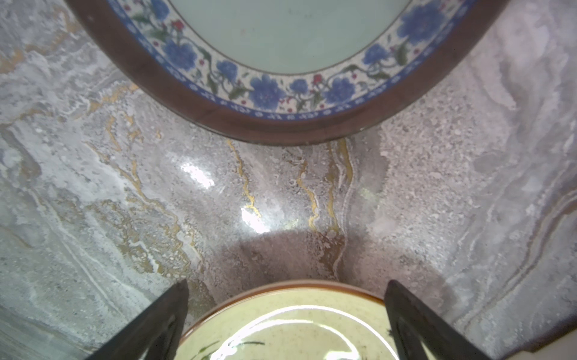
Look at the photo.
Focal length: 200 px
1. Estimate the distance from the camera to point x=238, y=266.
The camera is 122 millimeters from point x=238, y=266.
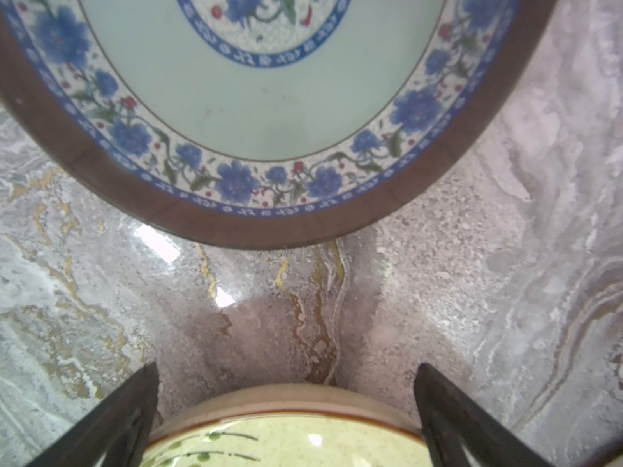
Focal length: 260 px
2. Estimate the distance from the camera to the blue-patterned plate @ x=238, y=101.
The camera is 82 millimeters from the blue-patterned plate @ x=238, y=101.
